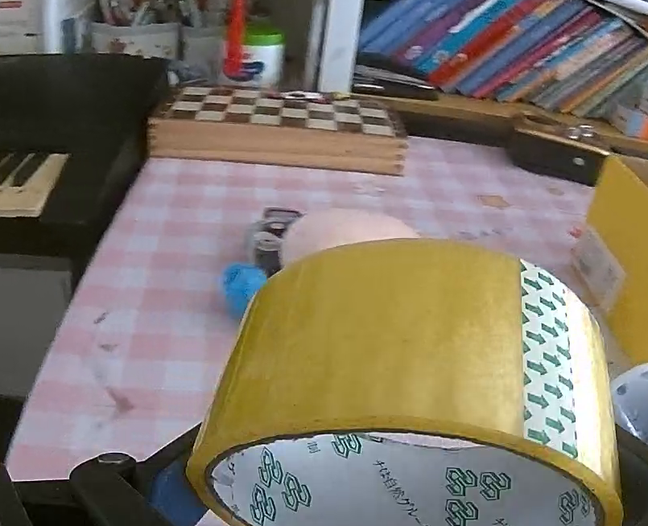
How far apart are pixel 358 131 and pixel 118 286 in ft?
1.07

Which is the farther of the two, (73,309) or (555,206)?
(555,206)

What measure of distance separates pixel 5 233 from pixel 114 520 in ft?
1.68

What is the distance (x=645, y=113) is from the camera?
826mm

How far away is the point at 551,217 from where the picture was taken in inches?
24.81

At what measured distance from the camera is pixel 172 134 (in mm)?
636

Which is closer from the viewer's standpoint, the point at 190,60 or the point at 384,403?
the point at 384,403

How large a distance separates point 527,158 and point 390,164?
201 mm

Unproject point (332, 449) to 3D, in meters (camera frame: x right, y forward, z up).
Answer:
(0.001, 0.134, -0.043)

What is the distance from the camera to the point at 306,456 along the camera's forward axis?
0.13m

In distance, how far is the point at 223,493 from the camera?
0.11 m

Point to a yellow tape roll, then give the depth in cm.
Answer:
(420,360), 9.0 cm

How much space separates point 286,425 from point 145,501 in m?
0.03

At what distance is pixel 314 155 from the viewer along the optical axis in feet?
2.14

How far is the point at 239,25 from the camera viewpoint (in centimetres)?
72.8

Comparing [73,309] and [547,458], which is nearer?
[547,458]

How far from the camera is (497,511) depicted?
123 millimetres

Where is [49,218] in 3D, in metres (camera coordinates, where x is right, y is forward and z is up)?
(-0.250, 0.506, 0.041)
